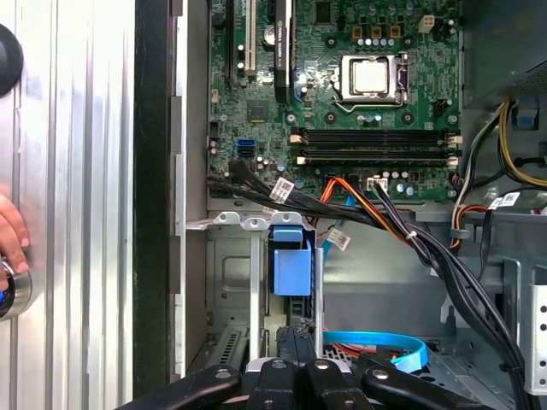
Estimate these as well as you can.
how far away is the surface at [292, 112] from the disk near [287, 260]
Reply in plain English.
approx 19 centimetres
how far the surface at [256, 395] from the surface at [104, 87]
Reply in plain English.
I get 37 centimetres.
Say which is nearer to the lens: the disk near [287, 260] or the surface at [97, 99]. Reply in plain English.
the disk near [287, 260]
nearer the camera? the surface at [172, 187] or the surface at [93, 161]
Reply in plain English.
The surface at [172, 187], by the look of it.
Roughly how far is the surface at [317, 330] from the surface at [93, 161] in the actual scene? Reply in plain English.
I'd say 29 centimetres.
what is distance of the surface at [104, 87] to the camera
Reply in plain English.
Roughly 36 centimetres from the viewpoint.
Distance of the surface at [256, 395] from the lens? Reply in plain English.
Depth: 9 centimetres.
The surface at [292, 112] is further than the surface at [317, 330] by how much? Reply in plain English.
Approximately 13 centimetres.
